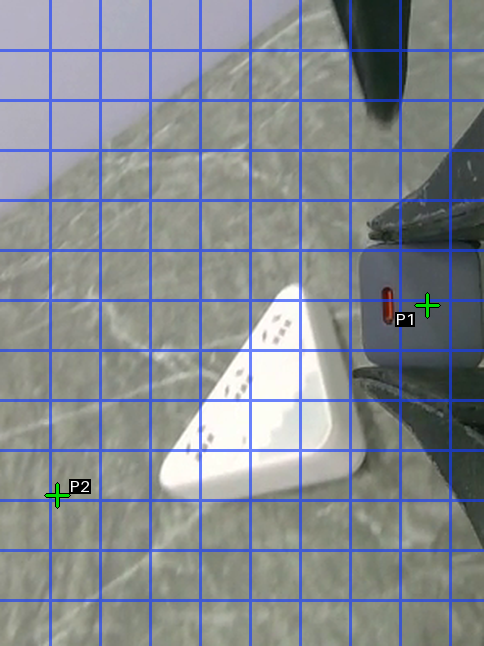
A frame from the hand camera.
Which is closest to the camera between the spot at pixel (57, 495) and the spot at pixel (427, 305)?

the spot at pixel (427, 305)

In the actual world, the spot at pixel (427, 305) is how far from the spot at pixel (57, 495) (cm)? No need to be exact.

45 cm

